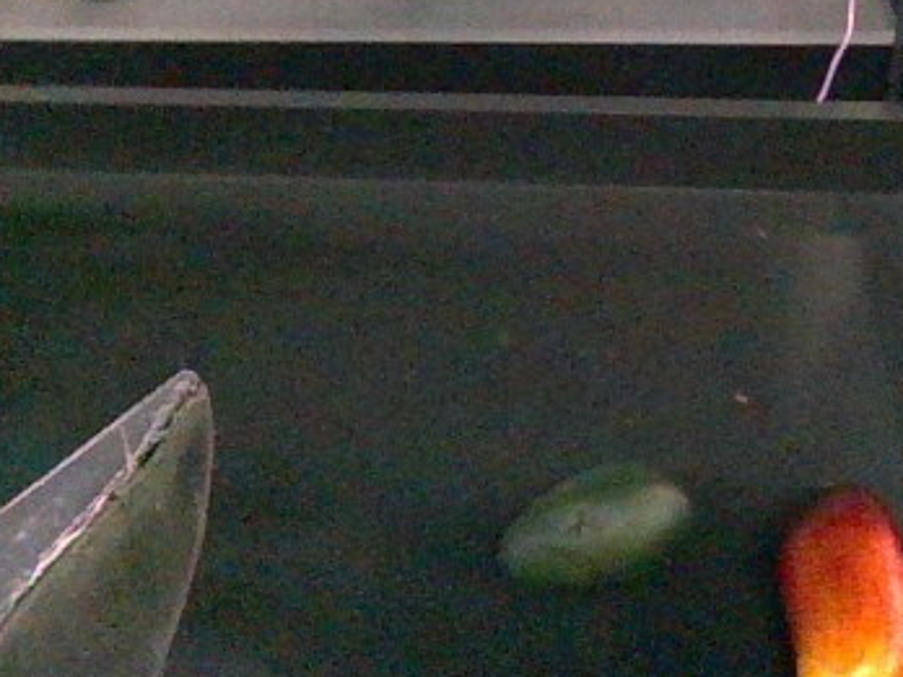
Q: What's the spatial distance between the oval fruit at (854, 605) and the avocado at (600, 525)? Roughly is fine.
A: 0.12 m
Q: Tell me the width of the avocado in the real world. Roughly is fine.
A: 0.05 m
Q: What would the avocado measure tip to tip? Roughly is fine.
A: 0.09 m
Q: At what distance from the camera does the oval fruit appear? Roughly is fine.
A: 0.46 m
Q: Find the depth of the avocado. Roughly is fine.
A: 0.51 m
